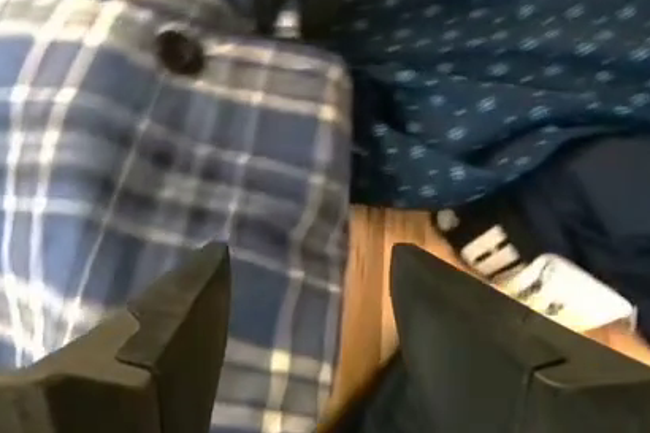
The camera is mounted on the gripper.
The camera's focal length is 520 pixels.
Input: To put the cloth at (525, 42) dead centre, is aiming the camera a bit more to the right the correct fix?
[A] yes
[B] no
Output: A
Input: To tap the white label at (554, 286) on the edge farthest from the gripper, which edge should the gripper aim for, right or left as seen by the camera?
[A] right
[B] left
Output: A
